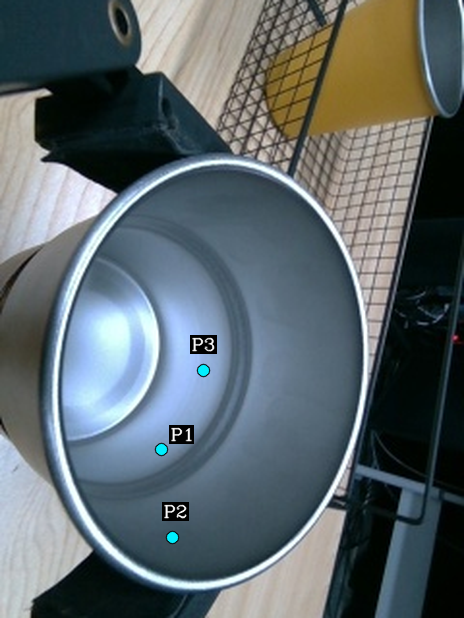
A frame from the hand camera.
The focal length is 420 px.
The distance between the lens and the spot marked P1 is 10.6 cm.
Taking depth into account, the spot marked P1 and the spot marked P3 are 2.4 cm apart.
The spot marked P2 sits 7.8 cm from the camera.
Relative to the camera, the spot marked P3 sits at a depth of 11.8 cm.
